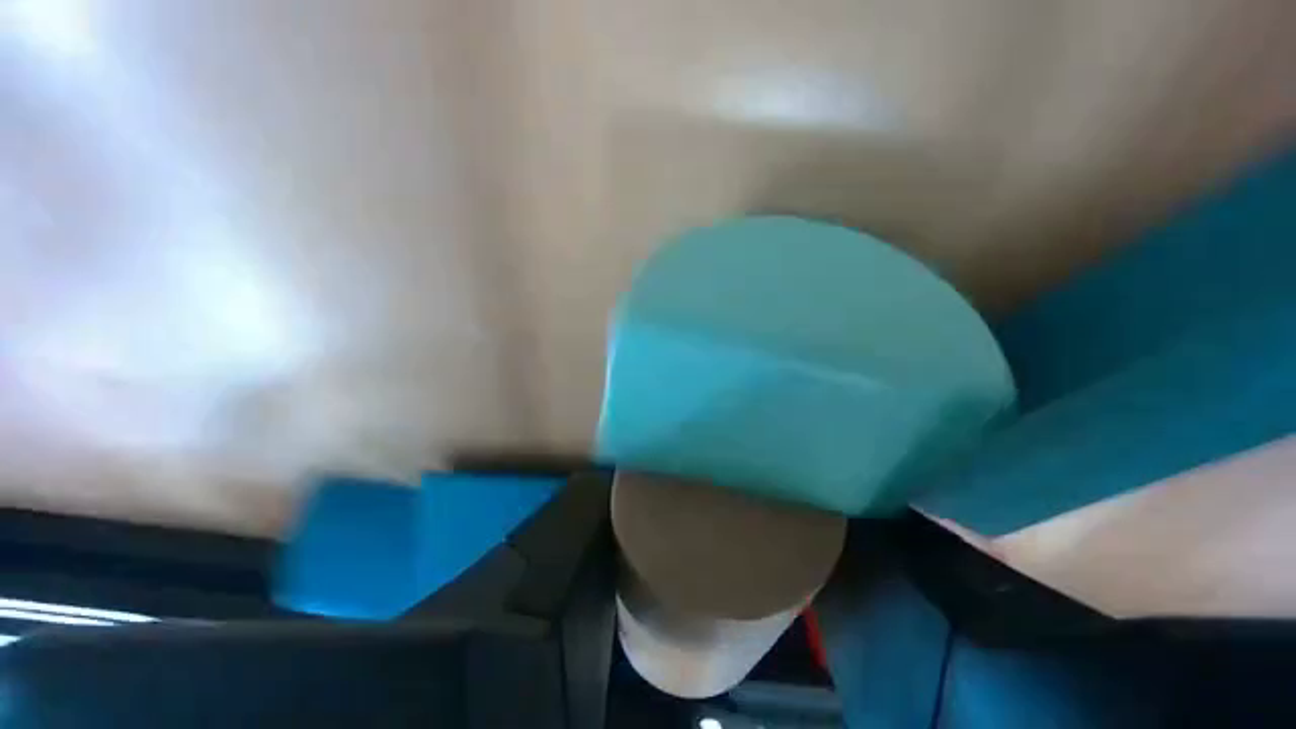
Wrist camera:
1. The teal block width? Round it. Use a full sentence.
The teal block measures 0.04 meters across.
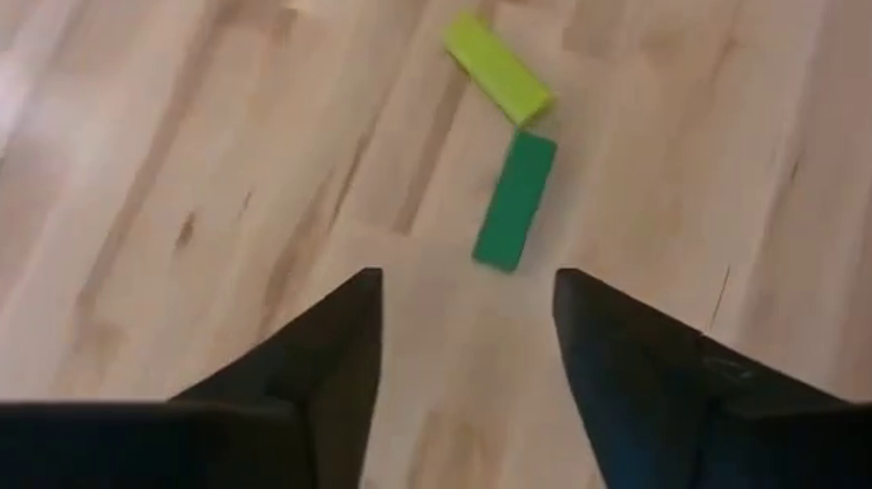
2. The yellow-green bar seen at (499,65) width? Round it. Use a full sentence.
The yellow-green bar seen at (499,65) measures 0.03 meters across.
